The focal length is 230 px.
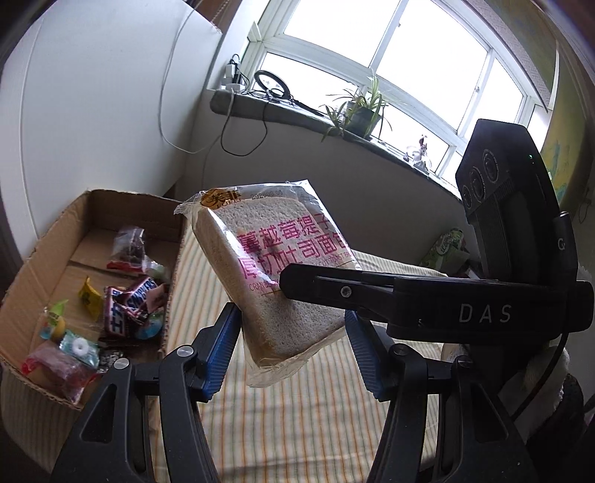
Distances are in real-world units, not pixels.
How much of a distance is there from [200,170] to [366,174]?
0.561 meters

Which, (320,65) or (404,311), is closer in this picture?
(404,311)

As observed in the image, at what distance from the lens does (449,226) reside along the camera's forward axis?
2.866 ft

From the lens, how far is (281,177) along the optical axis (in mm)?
722

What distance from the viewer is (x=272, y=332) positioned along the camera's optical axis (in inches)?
3.99

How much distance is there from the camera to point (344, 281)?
0.085 metres

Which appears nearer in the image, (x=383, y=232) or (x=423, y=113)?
(x=383, y=232)

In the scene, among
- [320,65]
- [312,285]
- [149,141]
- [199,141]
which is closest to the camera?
[312,285]

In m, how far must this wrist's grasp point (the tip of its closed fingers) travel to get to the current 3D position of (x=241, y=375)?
0.114

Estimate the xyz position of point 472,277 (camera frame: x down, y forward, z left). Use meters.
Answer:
(0.139, 0.799, -0.812)

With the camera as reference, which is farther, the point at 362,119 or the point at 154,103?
the point at 362,119

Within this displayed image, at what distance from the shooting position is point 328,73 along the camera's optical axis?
3.564 feet

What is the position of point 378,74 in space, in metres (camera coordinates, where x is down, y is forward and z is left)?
(-1.116, 1.087, -0.553)

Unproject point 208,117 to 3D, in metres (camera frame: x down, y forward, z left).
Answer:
(-0.399, 0.589, 0.259)

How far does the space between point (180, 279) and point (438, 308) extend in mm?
265

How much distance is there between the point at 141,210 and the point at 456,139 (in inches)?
76.99

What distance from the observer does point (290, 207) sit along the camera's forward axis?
0.142 meters

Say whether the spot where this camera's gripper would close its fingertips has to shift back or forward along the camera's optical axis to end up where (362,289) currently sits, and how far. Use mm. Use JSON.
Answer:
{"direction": "back", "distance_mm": 54}

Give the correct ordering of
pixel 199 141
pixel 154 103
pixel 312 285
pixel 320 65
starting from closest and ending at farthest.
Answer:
pixel 312 285, pixel 154 103, pixel 199 141, pixel 320 65

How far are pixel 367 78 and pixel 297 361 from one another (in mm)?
1542

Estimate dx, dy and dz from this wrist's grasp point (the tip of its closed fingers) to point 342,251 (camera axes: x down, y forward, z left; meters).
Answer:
(-0.032, 0.007, -0.030)

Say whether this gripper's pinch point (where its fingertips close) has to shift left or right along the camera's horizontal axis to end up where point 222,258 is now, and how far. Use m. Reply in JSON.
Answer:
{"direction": "left", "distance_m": 0.037}

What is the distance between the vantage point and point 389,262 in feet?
1.523

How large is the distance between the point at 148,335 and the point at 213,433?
10.1 centimetres

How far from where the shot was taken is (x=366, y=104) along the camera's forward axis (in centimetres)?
61.4

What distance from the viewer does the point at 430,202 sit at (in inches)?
31.64

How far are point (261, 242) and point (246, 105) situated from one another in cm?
63.9
